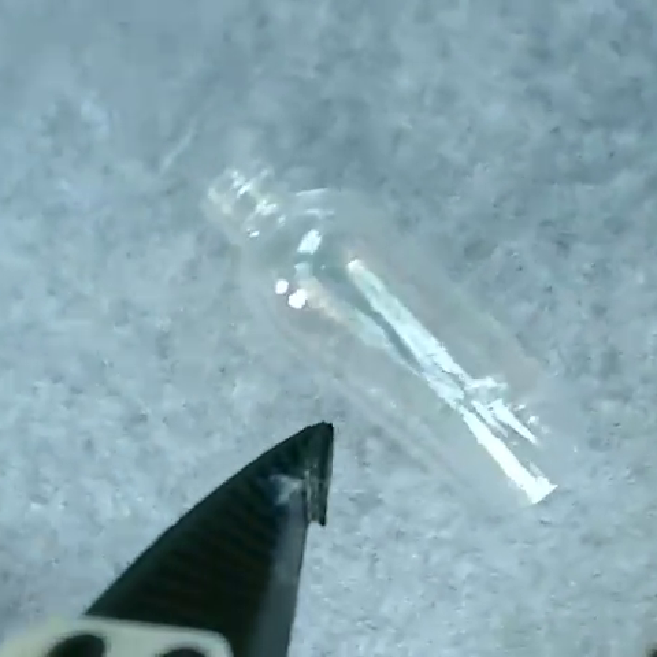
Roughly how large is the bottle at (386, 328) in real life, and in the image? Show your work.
Physical span ≈ 14.5 cm
Edge pixels: (220, 174), (557, 485)
Span in pixels = √((557 - 220)² + (485 - 174)²) = 459 px
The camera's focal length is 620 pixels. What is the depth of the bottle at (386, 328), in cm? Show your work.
Distance from the camera = focal length · physical span / span in pixels = 620 · 14.5 / 459 = 19.6 cm
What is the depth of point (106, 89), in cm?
15.4
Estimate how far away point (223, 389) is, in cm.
19.4
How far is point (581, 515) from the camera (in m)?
0.216
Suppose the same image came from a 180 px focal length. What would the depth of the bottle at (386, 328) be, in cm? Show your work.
Distance from the camera = focal length · physical span / span in pixels = 180 · 14.5 / 459 = 5.7 cm
